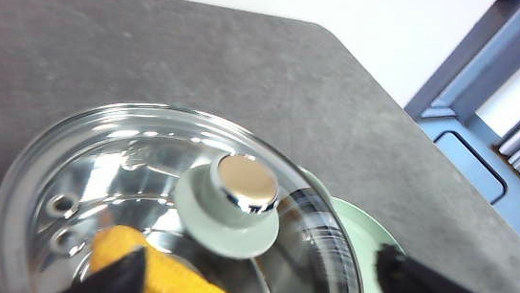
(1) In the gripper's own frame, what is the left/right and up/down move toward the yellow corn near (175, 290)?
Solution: That's 6.0 centimeters to the left and 10.9 centimeters down.
